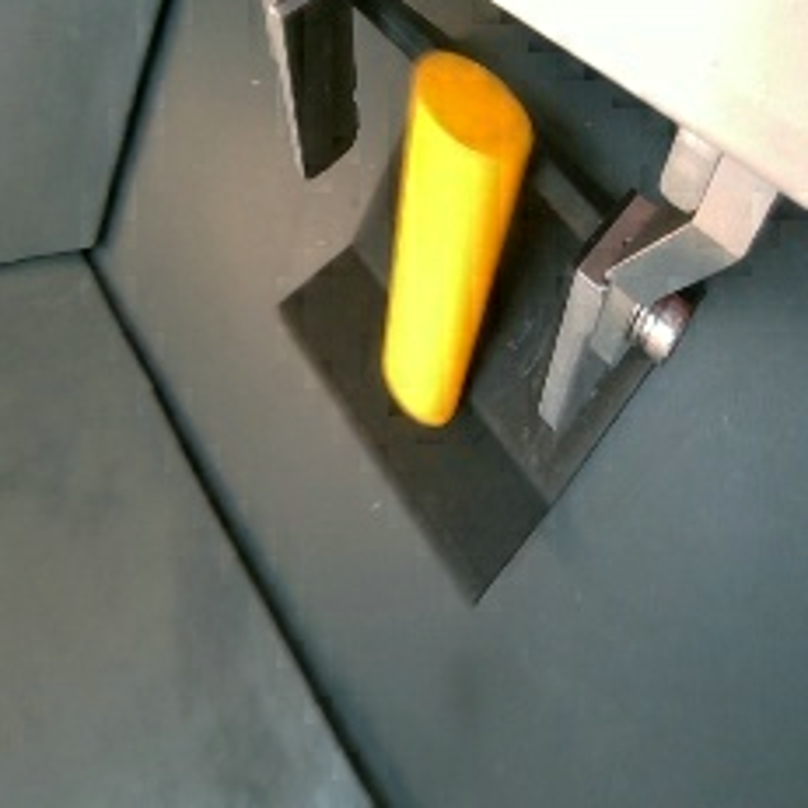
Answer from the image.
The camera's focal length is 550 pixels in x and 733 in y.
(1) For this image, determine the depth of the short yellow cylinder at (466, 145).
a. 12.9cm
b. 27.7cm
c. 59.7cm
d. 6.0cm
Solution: a. 12.9cm
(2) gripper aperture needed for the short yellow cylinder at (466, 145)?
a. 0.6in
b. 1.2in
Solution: b. 1.2in
